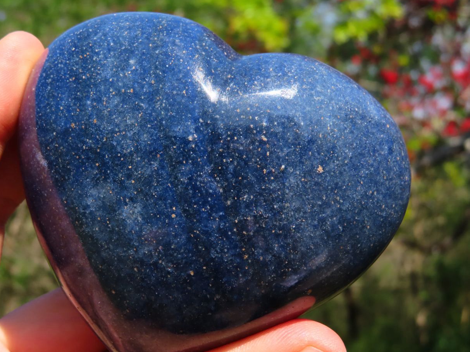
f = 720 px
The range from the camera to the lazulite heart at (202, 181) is 17 cm.
